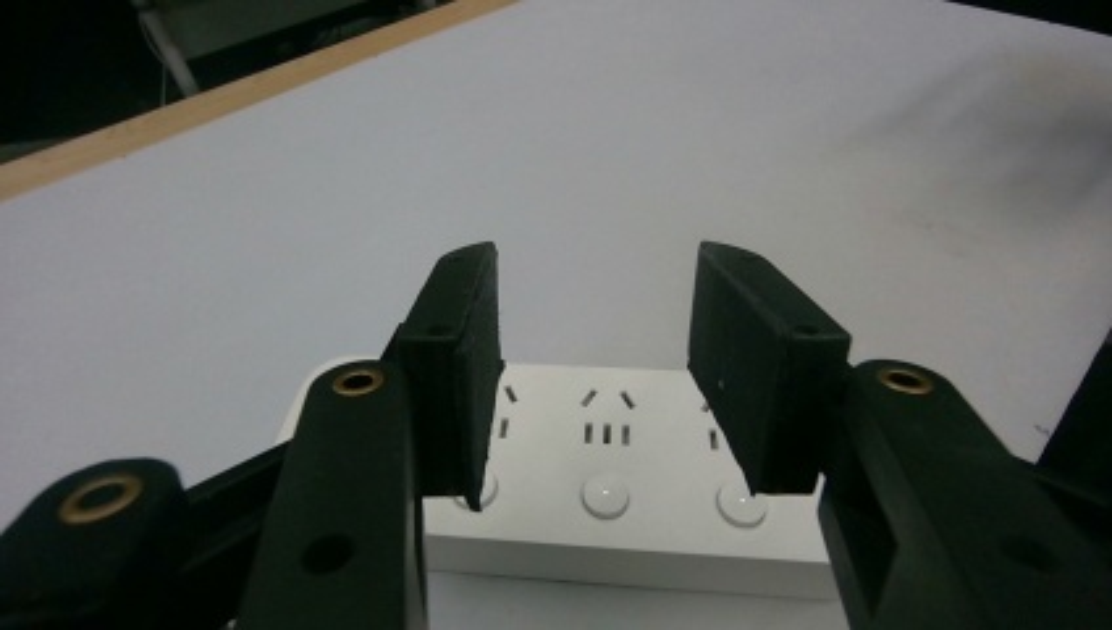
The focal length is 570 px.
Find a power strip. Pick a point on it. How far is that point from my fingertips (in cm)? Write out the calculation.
Where the fingertips would meet: pixel (581, 290), depth ≈ 10.8 cm
Power strip: pixel (620, 505), depth ≈ 17.8 cm
Forward = object depth - fingertip depth = 17.8 - 10.8 = 7.0 cm
Right of the fingertips ≈ 1.5 cm
Down from the fingertips ≈ 6.4 cm
Straight-line distance = √(forward² + right² + down²) = √(7.0² + 1.5² + 6.4²) = 9.6 cm
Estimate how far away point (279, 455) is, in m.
0.076
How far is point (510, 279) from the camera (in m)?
0.292
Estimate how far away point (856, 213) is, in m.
0.315
